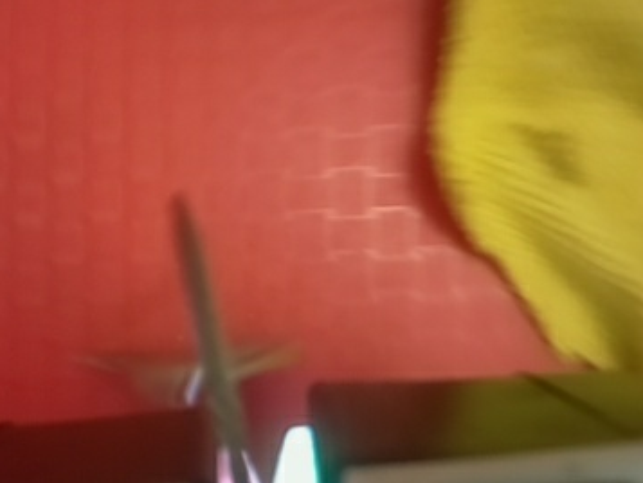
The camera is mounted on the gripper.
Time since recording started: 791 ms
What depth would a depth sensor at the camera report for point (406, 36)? 134mm
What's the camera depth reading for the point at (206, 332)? 126mm
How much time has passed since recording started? 791 ms
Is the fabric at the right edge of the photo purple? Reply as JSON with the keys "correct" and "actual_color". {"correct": false, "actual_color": "yellow"}
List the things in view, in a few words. yellow fabric, red textured surface, thin dark pointed object, dark gripper parts
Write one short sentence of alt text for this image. A blurry close-up of a textured surface with fabric on the right and a thin pointed object in front.
